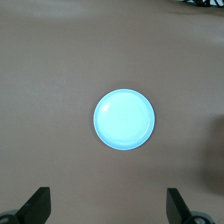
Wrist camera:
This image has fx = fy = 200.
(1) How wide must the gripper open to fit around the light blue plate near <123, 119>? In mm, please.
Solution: ~189mm
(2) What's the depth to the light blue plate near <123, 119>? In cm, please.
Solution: ~61.6cm
